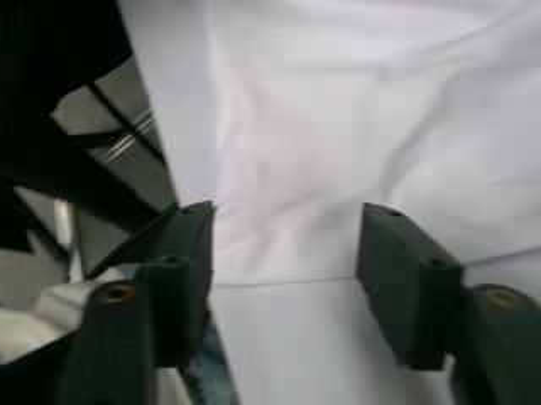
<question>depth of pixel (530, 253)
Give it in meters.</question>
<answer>Approximately 0.117 m.</answer>
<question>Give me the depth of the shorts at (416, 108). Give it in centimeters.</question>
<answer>Approximately 14.7 cm.</answer>
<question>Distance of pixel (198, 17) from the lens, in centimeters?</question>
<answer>Approximately 22.5 cm.</answer>
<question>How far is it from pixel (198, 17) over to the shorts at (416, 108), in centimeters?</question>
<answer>Approximately 15.0 cm.</answer>
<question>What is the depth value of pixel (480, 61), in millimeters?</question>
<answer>Approximately 141 mm.</answer>
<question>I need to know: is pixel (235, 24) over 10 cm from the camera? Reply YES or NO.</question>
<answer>YES.</answer>
